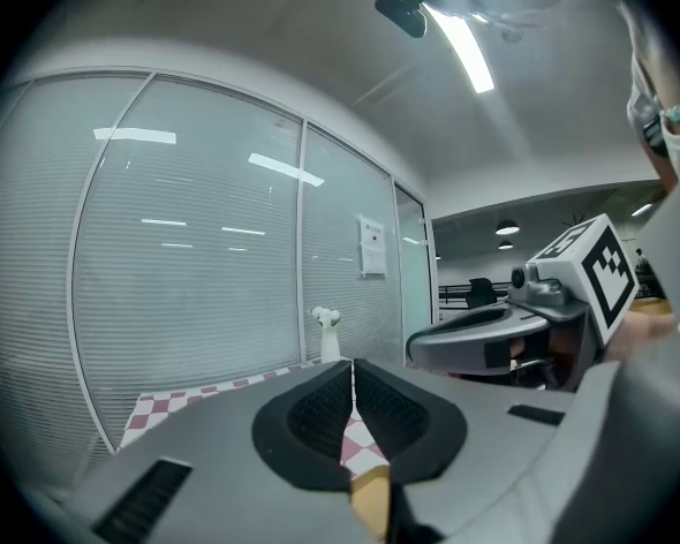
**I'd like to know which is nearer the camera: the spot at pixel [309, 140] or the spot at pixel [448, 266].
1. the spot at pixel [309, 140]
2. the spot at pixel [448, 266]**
1

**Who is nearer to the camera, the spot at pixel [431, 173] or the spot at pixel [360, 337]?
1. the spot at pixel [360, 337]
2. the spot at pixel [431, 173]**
1

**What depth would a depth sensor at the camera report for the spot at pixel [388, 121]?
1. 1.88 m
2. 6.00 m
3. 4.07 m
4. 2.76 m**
1

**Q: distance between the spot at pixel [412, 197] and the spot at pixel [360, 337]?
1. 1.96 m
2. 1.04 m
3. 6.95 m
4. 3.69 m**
1

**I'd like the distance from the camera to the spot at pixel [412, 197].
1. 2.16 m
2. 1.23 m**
1

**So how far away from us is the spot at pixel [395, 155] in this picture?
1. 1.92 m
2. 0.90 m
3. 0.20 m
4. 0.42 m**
1

